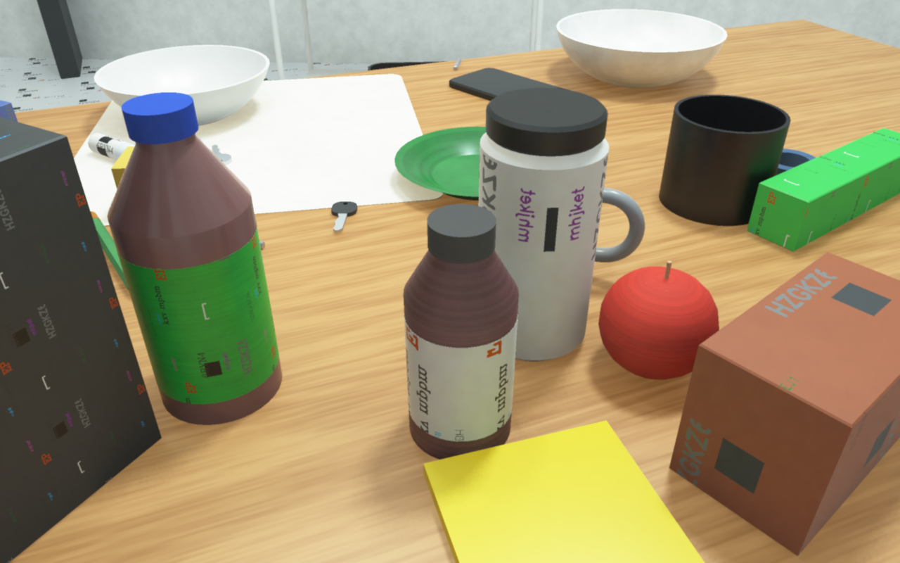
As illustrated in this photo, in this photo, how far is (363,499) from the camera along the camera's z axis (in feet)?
1.101

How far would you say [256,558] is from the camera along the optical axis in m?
0.309

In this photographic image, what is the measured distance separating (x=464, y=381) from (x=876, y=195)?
43.0cm

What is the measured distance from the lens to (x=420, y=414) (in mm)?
348

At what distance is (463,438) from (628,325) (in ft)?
0.352

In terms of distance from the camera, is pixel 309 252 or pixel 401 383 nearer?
pixel 401 383

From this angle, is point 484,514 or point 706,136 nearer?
point 484,514

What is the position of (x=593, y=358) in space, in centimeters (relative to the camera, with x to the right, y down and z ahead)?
(8.5, 4.5, 42.1)

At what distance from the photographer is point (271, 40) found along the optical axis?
126.60 inches

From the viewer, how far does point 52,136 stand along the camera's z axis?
0.275 meters

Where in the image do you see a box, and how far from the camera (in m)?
[796,400], 0.280 m

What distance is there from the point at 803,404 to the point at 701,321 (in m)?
0.098

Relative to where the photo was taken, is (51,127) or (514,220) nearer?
(514,220)

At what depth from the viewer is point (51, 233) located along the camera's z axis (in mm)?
283

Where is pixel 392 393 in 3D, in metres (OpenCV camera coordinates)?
(-0.032, 0.062, 0.396)

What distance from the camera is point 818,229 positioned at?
0.530m

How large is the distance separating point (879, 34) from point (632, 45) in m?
2.748

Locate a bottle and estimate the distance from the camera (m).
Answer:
(460, 336), 0.311 m

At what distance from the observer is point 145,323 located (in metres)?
0.347
